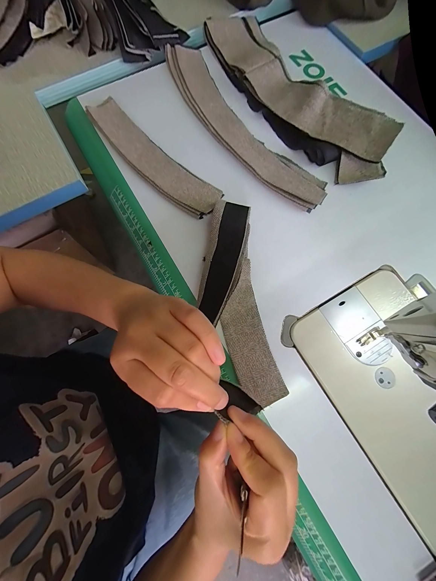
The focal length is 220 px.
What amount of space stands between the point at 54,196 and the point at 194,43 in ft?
1.297

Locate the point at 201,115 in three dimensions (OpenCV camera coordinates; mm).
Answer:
(-27, -291, 367)

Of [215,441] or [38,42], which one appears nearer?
[215,441]

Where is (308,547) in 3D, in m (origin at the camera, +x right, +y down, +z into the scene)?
(0.099, 0.282, 0.243)

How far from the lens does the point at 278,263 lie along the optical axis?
1.022 ft

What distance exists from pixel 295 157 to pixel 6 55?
0.527m

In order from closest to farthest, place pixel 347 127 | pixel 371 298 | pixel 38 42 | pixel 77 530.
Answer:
1. pixel 77 530
2. pixel 371 298
3. pixel 347 127
4. pixel 38 42

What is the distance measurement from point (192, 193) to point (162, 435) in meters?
0.427

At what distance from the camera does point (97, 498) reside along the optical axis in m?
0.252

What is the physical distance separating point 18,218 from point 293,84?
18.96 inches

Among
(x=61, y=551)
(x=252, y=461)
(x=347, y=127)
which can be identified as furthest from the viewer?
(x=347, y=127)

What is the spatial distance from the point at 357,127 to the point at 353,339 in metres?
0.311

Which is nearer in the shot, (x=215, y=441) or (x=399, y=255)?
(x=215, y=441)

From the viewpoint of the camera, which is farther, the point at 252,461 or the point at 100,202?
the point at 100,202

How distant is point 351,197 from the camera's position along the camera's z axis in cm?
33.5

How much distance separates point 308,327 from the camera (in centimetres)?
29.1

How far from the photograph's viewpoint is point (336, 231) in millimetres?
323

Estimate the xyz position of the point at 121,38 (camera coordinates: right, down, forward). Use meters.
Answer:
(-0.166, -0.436, 0.382)

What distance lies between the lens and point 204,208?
31.7 cm

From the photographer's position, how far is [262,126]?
0.372 m

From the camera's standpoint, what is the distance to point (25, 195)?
324 mm

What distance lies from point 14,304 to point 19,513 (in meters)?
0.205

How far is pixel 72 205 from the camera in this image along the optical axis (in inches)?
47.04
